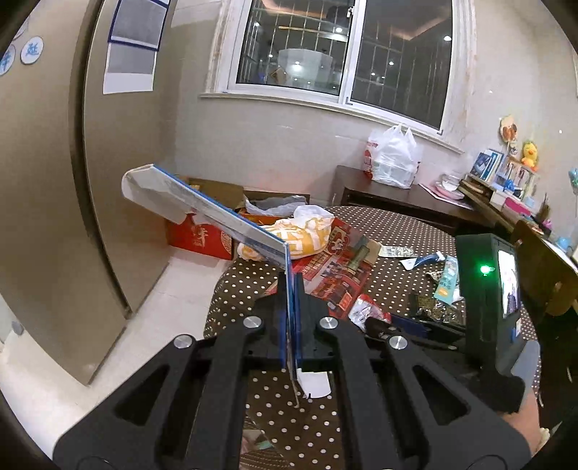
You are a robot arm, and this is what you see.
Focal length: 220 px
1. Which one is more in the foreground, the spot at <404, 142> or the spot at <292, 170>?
That's the spot at <404, 142>.
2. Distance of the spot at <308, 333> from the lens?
Estimated at 7.7 cm.
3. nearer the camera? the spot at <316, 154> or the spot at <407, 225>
The spot at <407, 225> is nearer.
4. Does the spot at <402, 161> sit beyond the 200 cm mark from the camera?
Nope
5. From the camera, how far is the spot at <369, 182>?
That's 96.0 cm.
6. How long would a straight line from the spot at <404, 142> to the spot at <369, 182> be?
Close to 27.4 cm.
